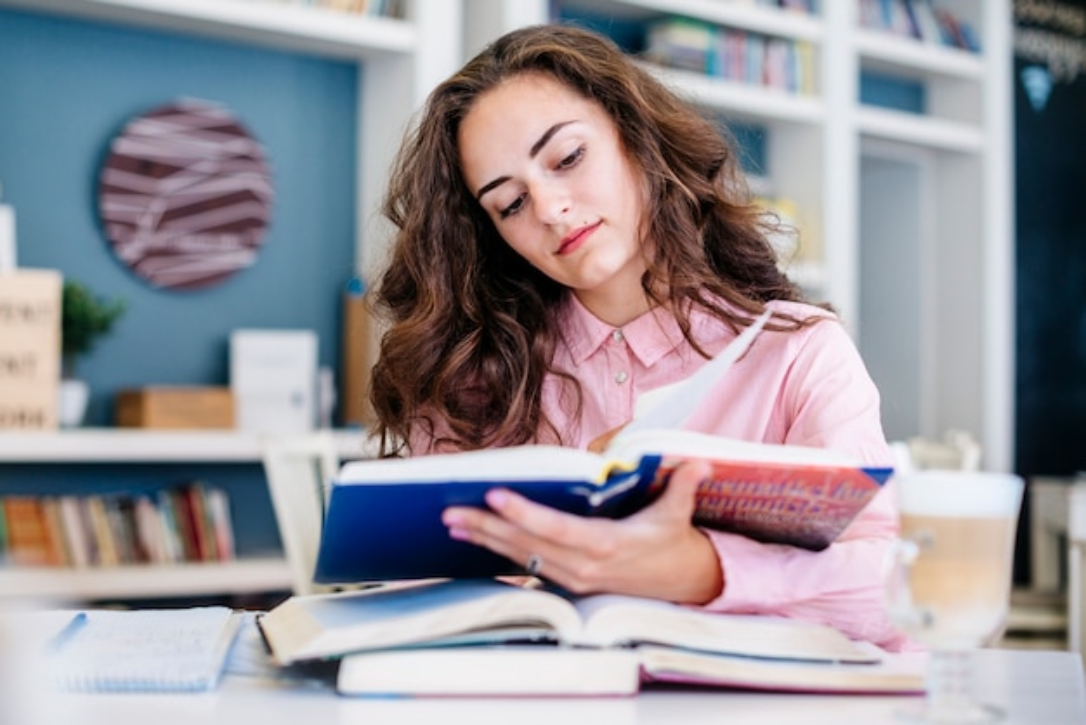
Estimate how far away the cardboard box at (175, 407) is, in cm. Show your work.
Edges: (115, 407), (234, 407)
Actual size parallel to the image plane: about 29.5 cm
Apparent size = 234 - 115 = 119 px
Focal length: about 1470 px
Distance from the camera = focal length * actual size / apparent size = 1470 * 29.5 / 119 = 364.4 cm
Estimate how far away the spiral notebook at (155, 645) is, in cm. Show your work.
Edges: (46, 649), (230, 649)
Actual size parallel to the image plane: about 13.3 cm
Apparent size = 230 - 46 = 184 px
Distance from the camera = focal length * actual size / apparent size = 1470 * 13.3 / 184 = 106.3 cm
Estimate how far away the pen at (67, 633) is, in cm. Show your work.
Edges: (47, 651), (86, 614)
Actual size parallel to the image plane: about 4.2 cm
Apparent size = sqrt((86 - 47)^2 + (651 - 614)^2) = 54 px
Distance from the camera = focal length * actual size / apparent size = 1470 * 4.2 / 54 = 114.3 cm
